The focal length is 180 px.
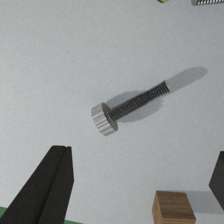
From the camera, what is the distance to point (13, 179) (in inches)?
8.59

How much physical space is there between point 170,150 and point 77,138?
3.88 inches

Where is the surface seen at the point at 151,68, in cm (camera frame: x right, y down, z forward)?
(3.4, -3.7, 15.7)

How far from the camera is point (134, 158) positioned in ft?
0.653

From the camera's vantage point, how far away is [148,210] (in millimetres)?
234

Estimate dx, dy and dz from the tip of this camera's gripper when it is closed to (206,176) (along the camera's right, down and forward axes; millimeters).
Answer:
(90, 44, 115)

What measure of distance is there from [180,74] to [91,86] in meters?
0.079

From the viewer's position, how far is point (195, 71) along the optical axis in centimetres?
15.7

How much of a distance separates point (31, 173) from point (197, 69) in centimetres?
20.6

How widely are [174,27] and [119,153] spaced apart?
129 mm

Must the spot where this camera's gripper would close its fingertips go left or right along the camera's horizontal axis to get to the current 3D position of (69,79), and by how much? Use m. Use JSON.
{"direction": "left", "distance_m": 0.054}

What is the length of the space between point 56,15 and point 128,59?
6.7cm

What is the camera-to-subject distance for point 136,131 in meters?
0.184

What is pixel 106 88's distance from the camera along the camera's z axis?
0.543 feet

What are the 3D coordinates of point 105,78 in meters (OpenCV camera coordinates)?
(-0.006, -0.030, 0.162)

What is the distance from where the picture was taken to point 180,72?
6.21 inches

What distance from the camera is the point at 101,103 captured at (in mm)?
157

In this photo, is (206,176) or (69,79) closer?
(69,79)

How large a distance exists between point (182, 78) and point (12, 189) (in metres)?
0.234

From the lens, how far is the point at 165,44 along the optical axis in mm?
148

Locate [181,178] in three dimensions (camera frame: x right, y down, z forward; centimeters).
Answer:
(7.9, 7.5, 20.9)
